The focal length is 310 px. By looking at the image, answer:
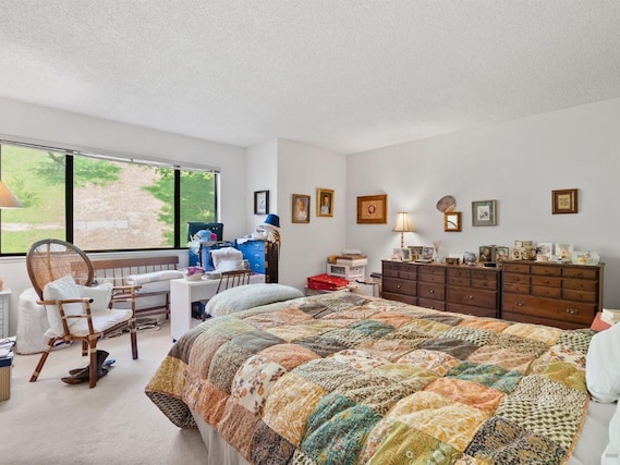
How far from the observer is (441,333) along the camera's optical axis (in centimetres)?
179

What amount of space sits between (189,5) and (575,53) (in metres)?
2.89

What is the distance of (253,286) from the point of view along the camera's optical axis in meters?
2.87

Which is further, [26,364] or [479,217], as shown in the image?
[479,217]

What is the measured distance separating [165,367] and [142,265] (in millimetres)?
2863

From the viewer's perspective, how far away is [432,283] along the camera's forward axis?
14.0 ft

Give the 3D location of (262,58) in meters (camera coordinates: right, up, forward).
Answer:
(-0.39, 1.41, 2.53)

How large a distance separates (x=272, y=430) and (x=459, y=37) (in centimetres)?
272

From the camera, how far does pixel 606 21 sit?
2167mm

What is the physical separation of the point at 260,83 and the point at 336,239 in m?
3.30

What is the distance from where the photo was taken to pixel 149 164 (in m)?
4.42

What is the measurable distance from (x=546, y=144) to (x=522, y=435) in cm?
400

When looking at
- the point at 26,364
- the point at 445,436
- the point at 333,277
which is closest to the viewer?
the point at 445,436

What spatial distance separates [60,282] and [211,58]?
7.56 feet

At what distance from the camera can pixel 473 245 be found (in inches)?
174

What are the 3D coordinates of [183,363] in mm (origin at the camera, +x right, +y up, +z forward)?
(-725, -746, 1759)

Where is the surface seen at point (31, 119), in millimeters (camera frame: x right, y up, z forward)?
(-3195, 1295, 3438)

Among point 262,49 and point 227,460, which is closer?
point 227,460

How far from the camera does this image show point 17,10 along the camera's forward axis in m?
1.92

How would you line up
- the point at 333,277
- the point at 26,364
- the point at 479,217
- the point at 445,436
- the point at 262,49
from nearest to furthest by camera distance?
1. the point at 445,436
2. the point at 262,49
3. the point at 26,364
4. the point at 479,217
5. the point at 333,277

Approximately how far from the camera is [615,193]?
3.45 m

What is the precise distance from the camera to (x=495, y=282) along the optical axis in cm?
380

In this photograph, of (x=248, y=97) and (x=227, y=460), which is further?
(x=248, y=97)
